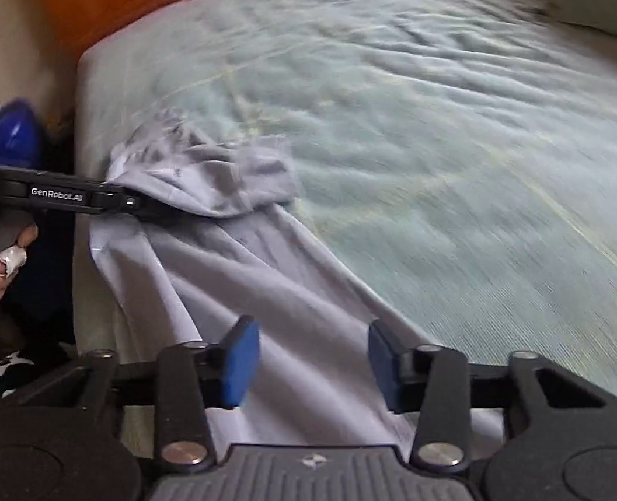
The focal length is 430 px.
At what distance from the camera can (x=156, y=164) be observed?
38.2 centimetres

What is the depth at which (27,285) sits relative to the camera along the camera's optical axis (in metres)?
0.794

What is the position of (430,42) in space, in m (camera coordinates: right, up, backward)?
(0.145, 0.246, -0.459)

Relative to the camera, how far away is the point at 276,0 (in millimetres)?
708

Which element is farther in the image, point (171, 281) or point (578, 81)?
point (578, 81)

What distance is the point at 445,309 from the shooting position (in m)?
0.226

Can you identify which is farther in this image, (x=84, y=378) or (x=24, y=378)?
(x=24, y=378)

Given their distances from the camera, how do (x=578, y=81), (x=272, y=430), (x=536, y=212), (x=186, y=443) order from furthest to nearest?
1. (x=578, y=81)
2. (x=536, y=212)
3. (x=272, y=430)
4. (x=186, y=443)

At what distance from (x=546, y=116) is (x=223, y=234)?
11.19 inches

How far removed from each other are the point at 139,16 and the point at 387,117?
2.885ft

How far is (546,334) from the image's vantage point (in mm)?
199

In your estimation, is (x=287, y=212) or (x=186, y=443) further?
(x=287, y=212)

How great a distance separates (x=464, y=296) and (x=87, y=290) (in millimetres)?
272

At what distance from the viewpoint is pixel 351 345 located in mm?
217

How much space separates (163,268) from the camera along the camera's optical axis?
10.97 inches

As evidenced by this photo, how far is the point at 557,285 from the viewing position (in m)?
0.215

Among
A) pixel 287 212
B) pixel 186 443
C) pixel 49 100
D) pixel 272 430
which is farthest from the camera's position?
pixel 49 100

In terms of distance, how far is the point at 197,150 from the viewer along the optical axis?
1.206ft

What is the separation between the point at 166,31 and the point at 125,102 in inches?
12.00

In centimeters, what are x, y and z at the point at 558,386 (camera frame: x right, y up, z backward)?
(5.0, -2.8, -7.4)

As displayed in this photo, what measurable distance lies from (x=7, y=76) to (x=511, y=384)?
4.401ft

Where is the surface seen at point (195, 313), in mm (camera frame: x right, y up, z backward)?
(-68, -38, -252)

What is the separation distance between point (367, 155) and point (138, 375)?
0.904ft
